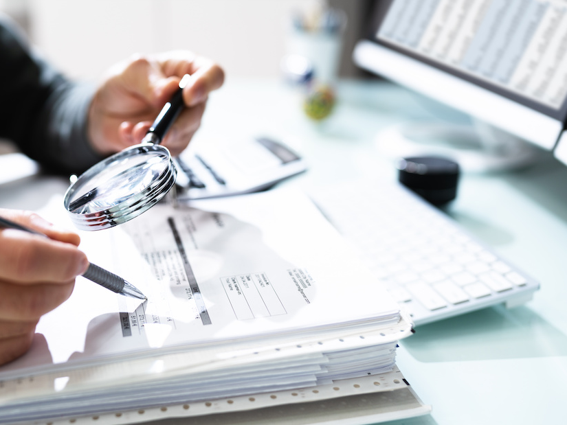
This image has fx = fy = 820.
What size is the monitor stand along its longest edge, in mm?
195

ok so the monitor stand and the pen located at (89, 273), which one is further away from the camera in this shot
monitor stand

